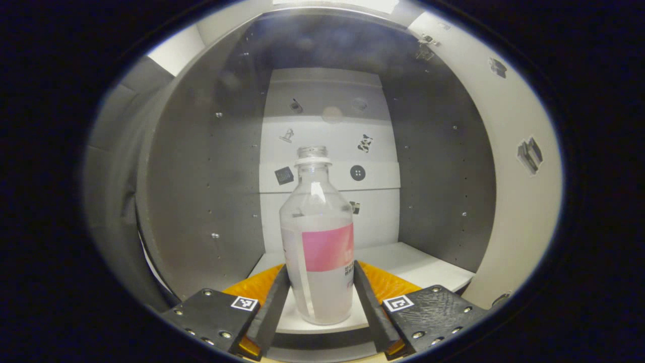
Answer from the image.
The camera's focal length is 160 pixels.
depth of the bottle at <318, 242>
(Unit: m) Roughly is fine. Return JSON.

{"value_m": 0.10}

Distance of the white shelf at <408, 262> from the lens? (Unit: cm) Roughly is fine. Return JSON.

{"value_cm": 26}

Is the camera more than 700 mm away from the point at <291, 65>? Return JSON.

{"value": false}

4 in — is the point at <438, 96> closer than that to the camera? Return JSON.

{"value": false}

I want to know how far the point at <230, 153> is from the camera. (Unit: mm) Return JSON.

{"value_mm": 219}

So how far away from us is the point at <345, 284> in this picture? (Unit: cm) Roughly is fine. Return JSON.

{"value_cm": 11}

